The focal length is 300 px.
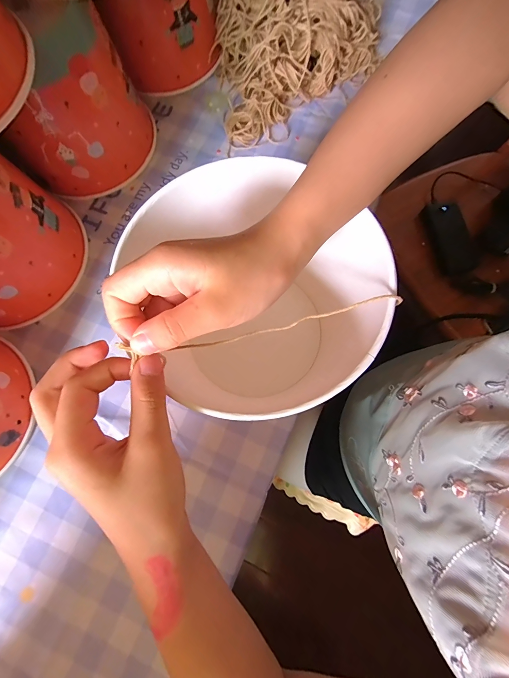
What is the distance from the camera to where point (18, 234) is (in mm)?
251

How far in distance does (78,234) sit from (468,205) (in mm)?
821

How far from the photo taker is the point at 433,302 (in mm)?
612

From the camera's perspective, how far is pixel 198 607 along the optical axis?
0.154 meters

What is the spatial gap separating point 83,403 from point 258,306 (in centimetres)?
9.3

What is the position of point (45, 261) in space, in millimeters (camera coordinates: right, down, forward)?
(-195, -72, 281)

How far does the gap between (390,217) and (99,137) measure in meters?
0.548

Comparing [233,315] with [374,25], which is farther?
[374,25]

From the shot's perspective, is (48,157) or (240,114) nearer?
(48,157)

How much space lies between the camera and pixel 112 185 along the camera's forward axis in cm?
33.7

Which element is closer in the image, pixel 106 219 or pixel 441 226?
pixel 106 219

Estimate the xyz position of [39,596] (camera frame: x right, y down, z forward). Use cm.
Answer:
(-18.0, 21.6, 25.2)

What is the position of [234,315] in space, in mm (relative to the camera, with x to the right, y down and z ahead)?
(-9, -11, 142)

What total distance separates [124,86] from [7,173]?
144 mm

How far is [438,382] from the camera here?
0.221 meters

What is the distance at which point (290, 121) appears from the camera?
36.0 cm

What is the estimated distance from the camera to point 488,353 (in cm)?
19.7

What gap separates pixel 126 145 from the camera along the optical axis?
0.317m

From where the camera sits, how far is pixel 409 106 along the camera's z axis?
14.3 cm

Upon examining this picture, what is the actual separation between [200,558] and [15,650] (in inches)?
8.70

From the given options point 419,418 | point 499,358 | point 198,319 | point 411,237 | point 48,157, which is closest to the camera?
point 198,319

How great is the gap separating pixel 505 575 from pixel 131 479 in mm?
184

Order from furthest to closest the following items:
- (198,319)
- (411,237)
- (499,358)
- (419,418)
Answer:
(411,237), (419,418), (499,358), (198,319)
